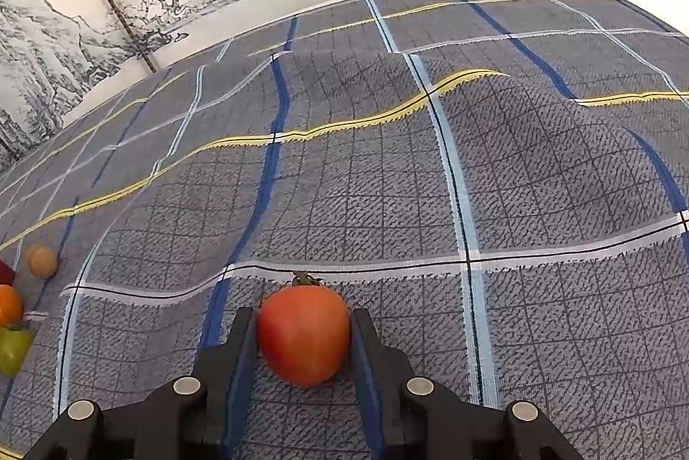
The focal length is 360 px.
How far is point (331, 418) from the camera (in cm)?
10.9
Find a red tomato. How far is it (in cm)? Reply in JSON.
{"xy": [302, 340], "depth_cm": 10.4}
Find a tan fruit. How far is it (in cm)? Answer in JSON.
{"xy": [42, 261], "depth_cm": 23.4}
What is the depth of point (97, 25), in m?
0.558
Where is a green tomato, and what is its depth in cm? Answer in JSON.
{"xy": [10, 348], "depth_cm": 16.5}
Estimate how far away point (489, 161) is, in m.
0.151
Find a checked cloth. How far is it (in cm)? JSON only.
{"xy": [531, 180], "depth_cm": 13.3}
